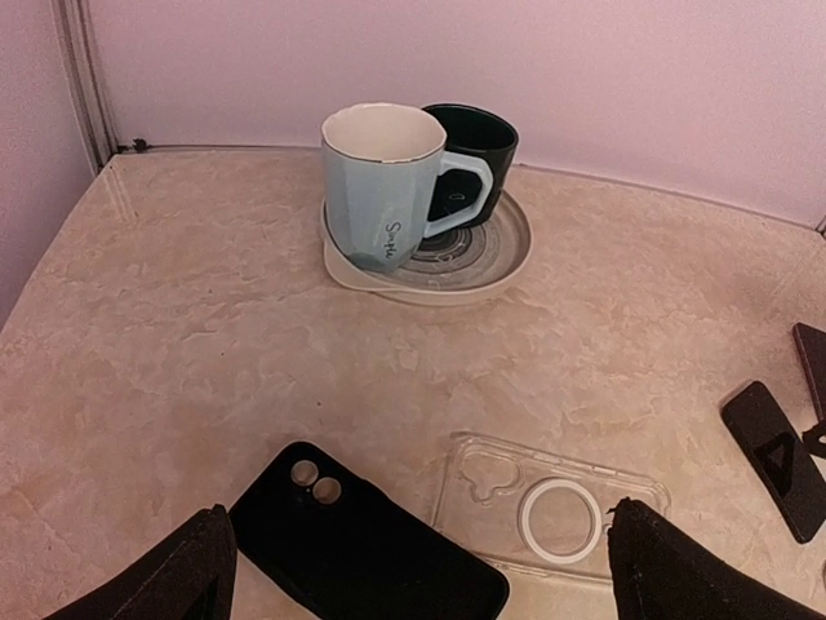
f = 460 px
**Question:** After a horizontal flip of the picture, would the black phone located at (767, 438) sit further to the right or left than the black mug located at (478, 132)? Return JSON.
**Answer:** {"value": "left"}

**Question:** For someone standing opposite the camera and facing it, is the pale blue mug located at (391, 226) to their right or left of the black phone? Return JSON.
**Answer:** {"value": "right"}

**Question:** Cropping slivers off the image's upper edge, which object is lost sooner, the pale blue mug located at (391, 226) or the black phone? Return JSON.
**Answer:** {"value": "the pale blue mug"}

